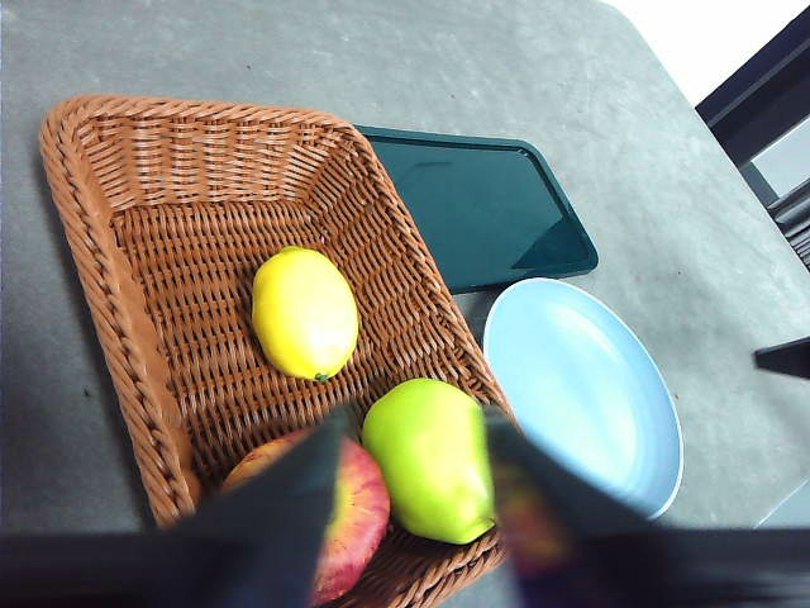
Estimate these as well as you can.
* **which closer to hand, the yellow lemon or the green apple at column 432, row 460:** green apple
* **the empty light-blue plate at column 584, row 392/the red apple at column 356, row 506 closer to jaws:** red apple
